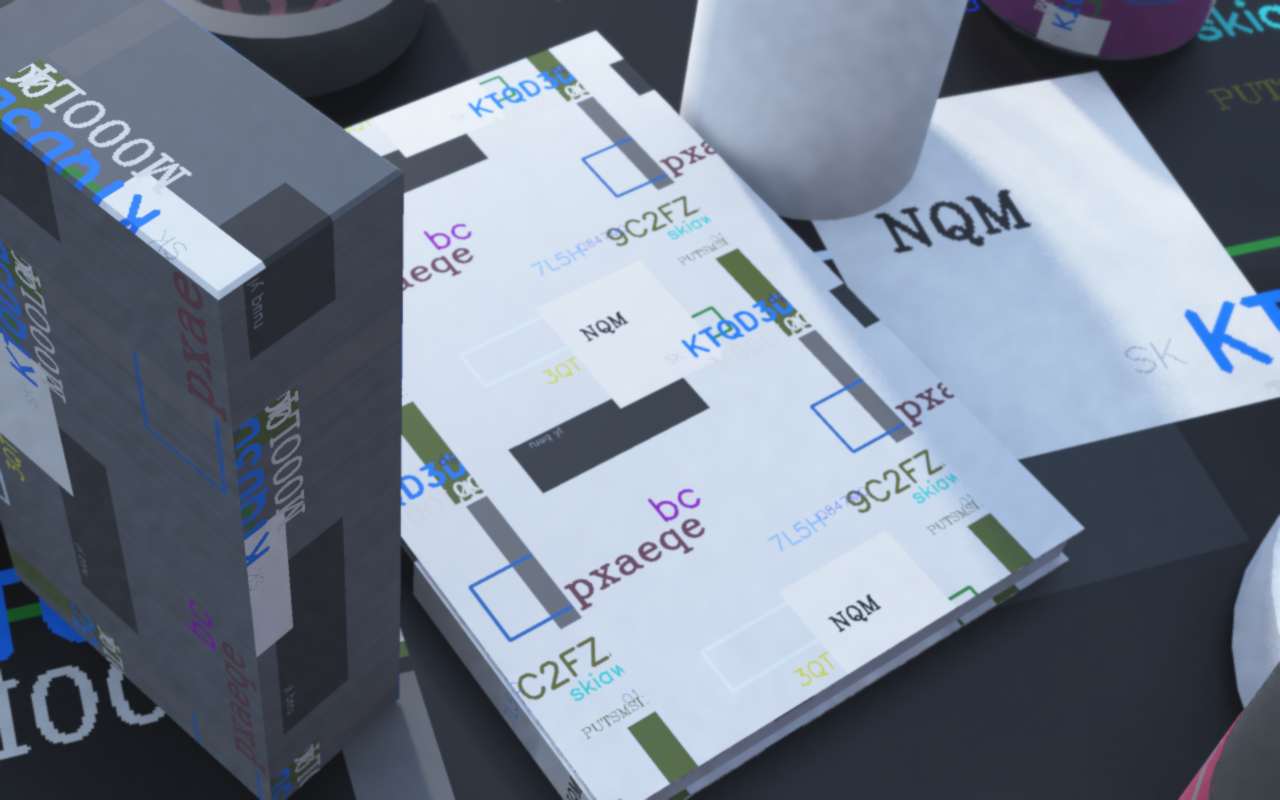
camera to the spot at pixel (943,406) longer than camera to the spot at pixel (705,739)?
=> yes
camera to the spot at pixel (409,457) longer than camera to the spot at pixel (104,257)?
=> yes
camera to the spot at pixel (209,178) longer than camera to the book at pixel (665,440)?
=> no
